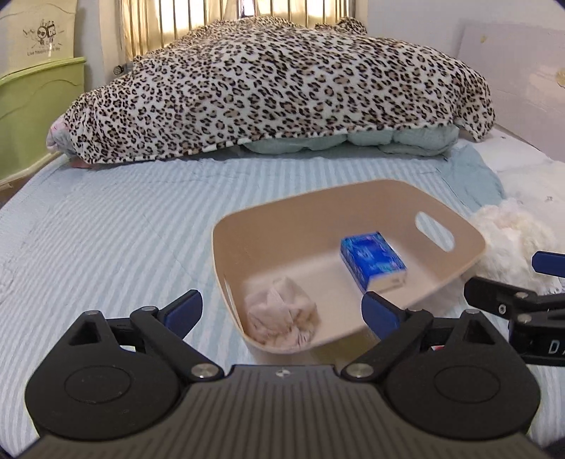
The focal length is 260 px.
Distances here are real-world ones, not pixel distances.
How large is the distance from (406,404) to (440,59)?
83.8 centimetres

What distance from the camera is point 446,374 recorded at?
0.168 ft

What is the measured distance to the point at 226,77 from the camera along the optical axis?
1.928 feet

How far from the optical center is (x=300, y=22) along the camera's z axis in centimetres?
143.3

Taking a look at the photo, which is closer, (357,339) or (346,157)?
(357,339)

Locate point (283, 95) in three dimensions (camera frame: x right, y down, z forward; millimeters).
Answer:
(-1, -339, 602)

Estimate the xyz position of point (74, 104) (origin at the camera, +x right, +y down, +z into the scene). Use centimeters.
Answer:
(-75.2, -45.4, 64.3)

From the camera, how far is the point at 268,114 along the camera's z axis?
2.080 ft

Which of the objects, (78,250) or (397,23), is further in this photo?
(397,23)

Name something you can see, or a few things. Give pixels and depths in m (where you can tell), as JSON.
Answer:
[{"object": "beige plastic basket", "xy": [456, 261], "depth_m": 0.296}, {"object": "rolled pale cloth", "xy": [283, 314], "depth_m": 0.248}, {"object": "leopard-print blanket", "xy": [283, 92], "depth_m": 0.599}, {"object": "fluffy white plush", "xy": [512, 244]}, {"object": "blue tissue pack", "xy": [371, 261], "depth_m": 0.344}]

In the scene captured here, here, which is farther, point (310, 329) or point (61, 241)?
point (61, 241)

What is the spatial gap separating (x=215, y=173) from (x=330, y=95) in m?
0.350

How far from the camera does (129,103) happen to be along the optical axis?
636mm

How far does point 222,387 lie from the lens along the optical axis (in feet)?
0.176

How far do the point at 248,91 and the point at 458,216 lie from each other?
0.554 m

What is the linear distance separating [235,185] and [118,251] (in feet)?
0.974

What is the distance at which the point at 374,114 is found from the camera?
626mm

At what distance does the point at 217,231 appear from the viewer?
0.295 metres
